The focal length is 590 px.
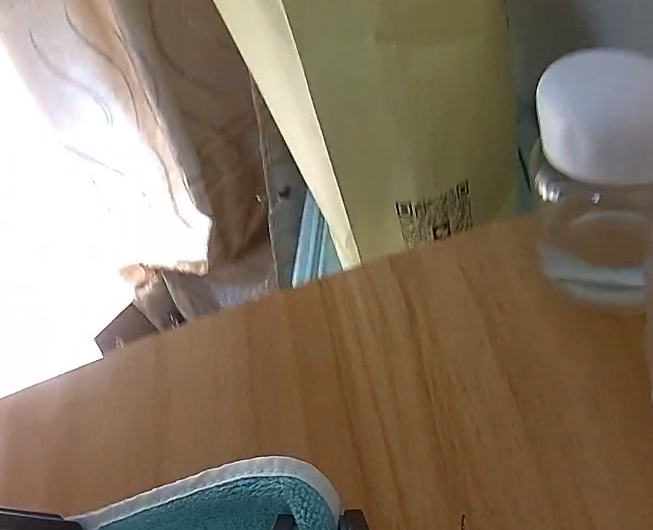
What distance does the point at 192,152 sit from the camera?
29.20 inches

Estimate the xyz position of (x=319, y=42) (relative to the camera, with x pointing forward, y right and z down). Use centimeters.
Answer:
(28.9, -0.3, -11.2)

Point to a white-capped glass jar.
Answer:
(603, 173)

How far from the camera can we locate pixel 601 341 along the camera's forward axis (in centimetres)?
27.9

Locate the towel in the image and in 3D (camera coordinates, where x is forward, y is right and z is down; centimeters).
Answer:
(203,517), at (15.3, -3.4, 6.8)

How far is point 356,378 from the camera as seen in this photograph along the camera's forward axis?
0.316m

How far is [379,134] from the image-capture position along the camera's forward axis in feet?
1.037

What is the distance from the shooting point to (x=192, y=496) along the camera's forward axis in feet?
0.510

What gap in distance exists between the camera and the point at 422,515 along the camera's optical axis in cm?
25.0

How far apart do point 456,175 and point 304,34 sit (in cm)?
11.7

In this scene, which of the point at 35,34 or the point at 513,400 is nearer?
the point at 513,400

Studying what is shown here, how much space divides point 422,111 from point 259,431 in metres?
0.190

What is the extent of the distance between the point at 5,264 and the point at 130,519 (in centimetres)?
78.7

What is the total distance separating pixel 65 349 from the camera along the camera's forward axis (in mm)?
941

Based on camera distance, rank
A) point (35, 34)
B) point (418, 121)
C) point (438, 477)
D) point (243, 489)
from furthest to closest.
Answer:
point (35, 34)
point (418, 121)
point (438, 477)
point (243, 489)

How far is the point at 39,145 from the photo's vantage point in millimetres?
731

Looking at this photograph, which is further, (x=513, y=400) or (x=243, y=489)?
(x=513, y=400)

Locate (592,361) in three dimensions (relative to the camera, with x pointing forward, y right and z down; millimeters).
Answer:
(274, 131, 43)

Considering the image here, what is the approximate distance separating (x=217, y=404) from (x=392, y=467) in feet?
0.368
